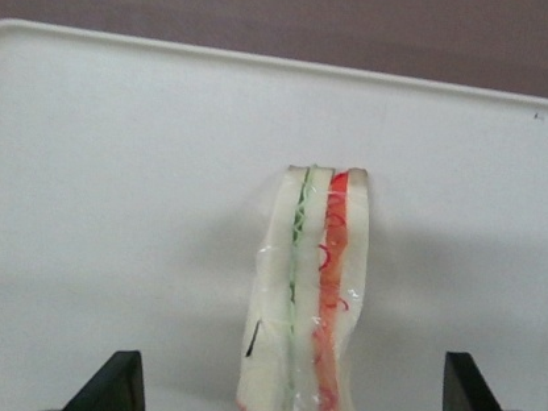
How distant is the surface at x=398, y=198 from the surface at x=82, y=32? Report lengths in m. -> roughly 0.195 metres
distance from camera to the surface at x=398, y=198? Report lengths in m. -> Around 0.289 metres.
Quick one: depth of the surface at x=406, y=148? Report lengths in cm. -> Roughly 28.6 centimetres.
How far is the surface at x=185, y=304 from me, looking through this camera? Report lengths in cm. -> It's 30.3 centimetres away.
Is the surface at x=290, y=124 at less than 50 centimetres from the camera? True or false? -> true
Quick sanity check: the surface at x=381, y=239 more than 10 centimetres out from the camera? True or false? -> true
